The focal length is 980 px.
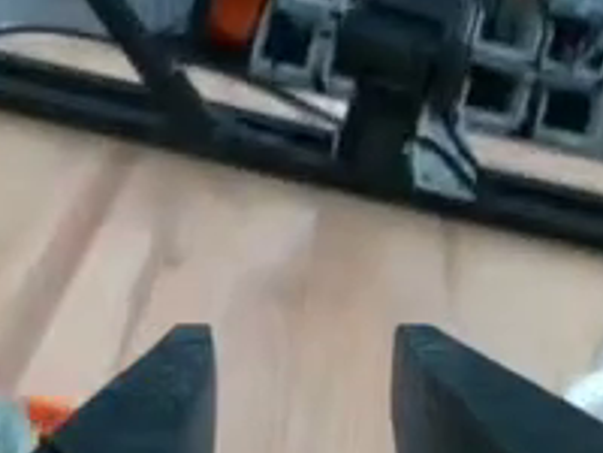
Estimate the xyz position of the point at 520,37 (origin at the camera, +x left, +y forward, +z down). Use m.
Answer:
(-0.496, 2.297, -0.436)

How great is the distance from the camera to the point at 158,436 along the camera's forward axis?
0.250 ft

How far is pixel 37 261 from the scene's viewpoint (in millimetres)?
587

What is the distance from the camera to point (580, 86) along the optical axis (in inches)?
89.37

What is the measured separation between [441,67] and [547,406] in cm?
64.1

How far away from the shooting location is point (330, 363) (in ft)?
1.871

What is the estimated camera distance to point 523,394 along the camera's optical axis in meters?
0.089

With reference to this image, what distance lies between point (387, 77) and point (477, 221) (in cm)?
13.4

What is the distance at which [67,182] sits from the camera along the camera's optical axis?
67.8cm

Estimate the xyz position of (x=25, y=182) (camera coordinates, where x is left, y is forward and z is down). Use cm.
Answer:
(19.3, 66.4, -3.1)

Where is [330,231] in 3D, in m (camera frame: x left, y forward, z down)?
(-0.018, 0.703, 0.003)

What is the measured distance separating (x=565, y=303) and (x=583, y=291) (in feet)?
0.084

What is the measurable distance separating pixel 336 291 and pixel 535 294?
148mm

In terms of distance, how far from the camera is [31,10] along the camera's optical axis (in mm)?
2686

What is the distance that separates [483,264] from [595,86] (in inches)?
67.08

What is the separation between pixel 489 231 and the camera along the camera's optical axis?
0.758 meters

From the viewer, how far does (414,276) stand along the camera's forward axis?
26.60 inches
